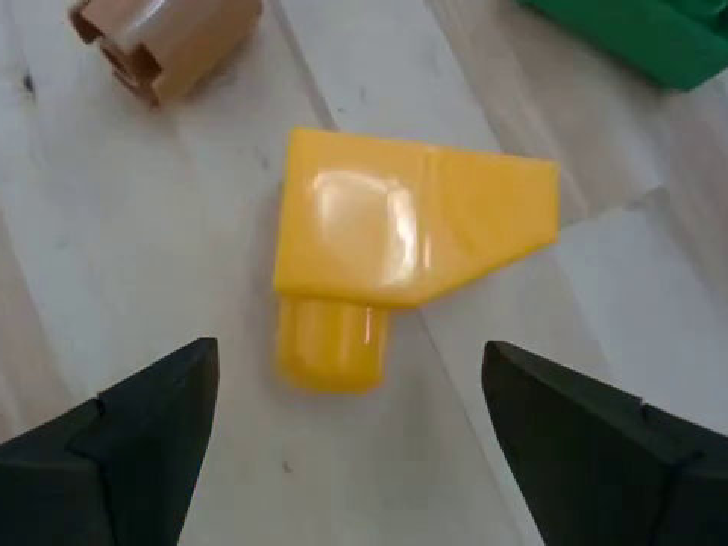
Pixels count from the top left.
The green block at <663, 35>, compared to the brown block at <167, 37>, appears on the right side in the image.
Decreasing the gripper's distance from the yellow wedge-shaped block at <413, 220> requires a lateral move to the right.
Gripper direction (vertical, image) to get closer to the green block at <663, 35>: up.
best vertical move in the frame to get away from the yellow wedge-shaped block at <413, 220>: down
